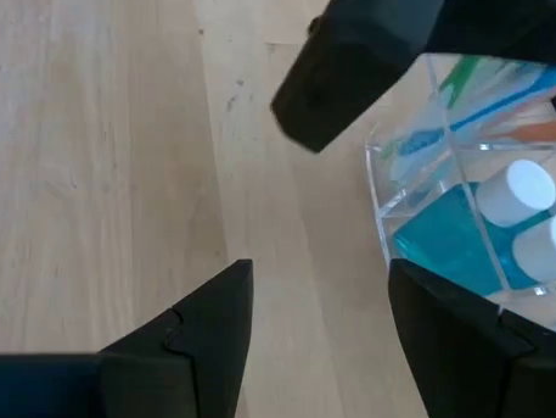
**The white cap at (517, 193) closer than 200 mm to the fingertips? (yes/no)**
Yes.

